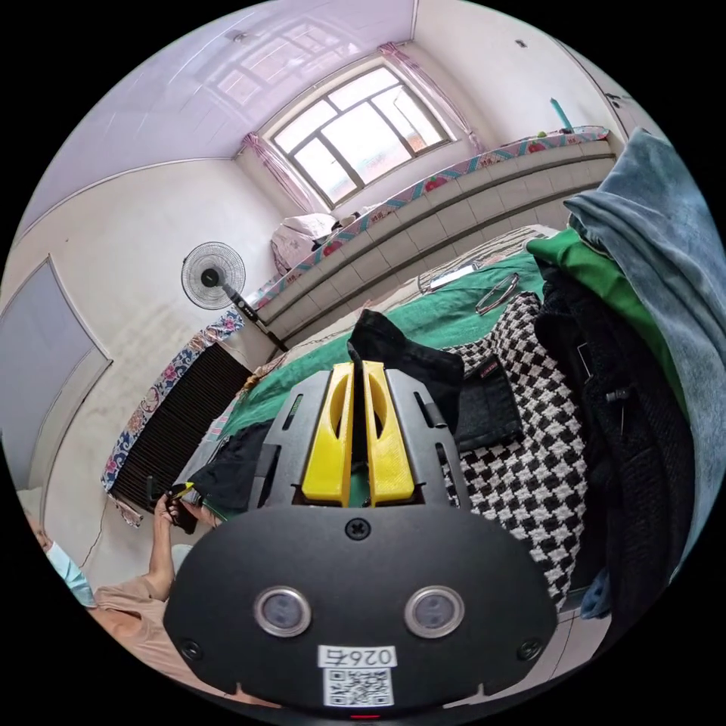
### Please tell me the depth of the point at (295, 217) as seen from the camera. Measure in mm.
Around 2411 millimetres

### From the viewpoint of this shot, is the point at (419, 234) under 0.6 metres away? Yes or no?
No

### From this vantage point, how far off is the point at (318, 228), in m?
Around 2.545 metres

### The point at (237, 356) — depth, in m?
Around 1.752 metres

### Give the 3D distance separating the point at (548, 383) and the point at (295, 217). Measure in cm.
Around 324.3 centimetres

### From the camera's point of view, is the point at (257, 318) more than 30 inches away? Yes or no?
Yes

